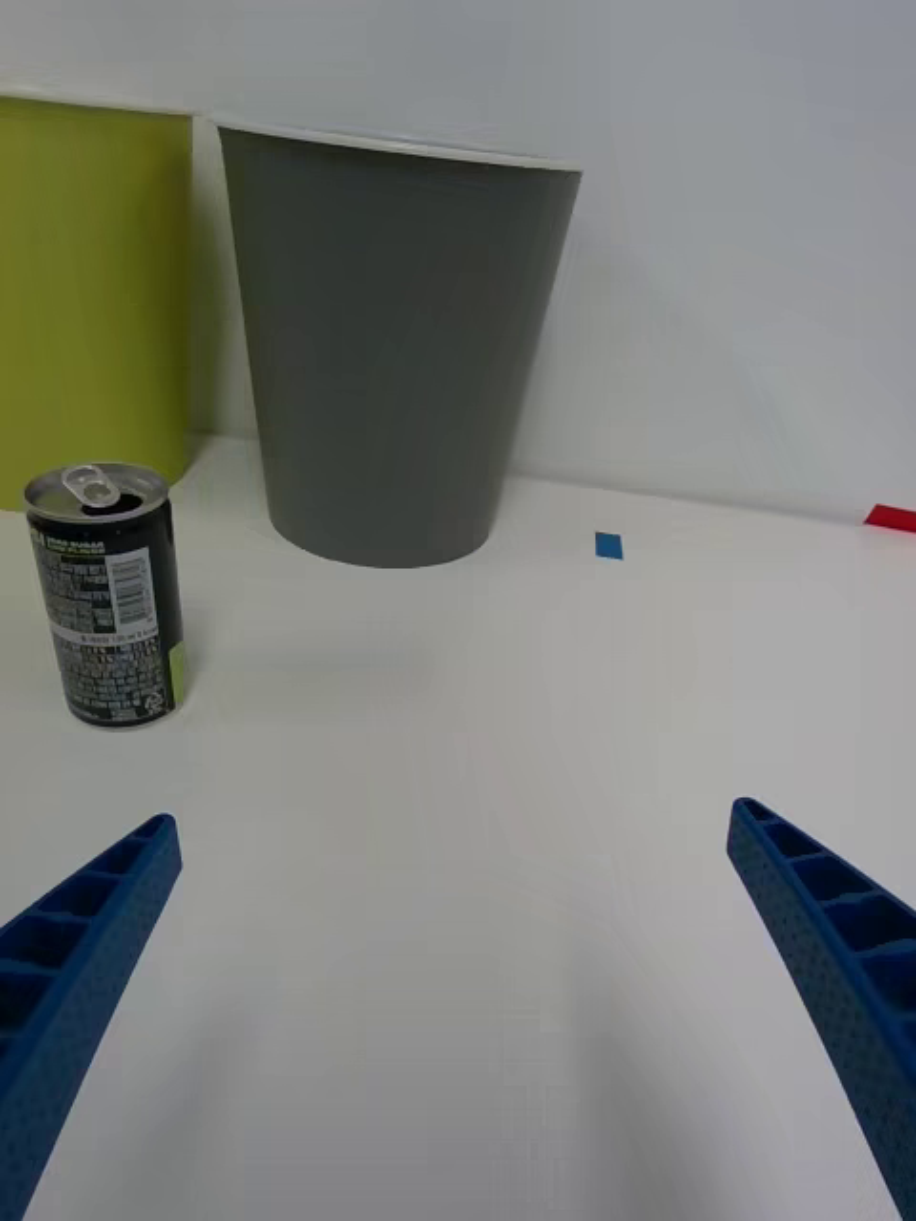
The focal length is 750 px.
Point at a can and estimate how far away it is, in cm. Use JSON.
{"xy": [107, 596], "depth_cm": 28.5}
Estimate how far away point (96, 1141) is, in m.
0.195
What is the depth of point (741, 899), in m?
0.286
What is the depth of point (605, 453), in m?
0.607
